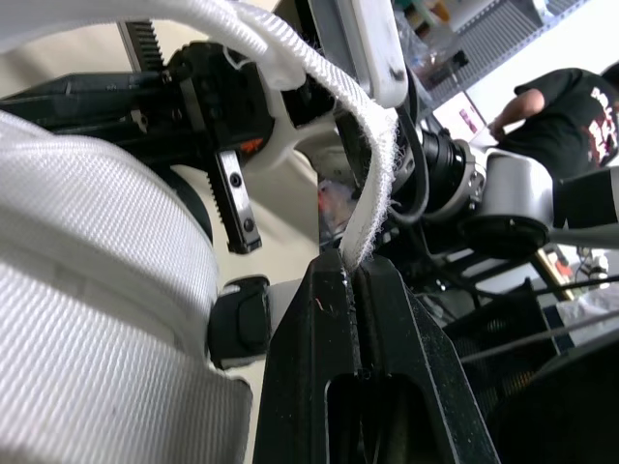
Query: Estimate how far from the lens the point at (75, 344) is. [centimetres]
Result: I'd say 7 centimeters.
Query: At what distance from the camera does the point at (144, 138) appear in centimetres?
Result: The depth is 14 centimeters.
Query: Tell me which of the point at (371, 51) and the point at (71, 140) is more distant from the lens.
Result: the point at (371, 51)
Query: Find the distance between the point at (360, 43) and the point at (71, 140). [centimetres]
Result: About 8 centimeters, straight-line.
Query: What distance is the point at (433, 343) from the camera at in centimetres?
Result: The depth is 6 centimeters.
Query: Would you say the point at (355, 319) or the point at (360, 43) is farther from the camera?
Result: The point at (360, 43) is further.
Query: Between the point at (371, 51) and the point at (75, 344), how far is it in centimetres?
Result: 11 centimeters
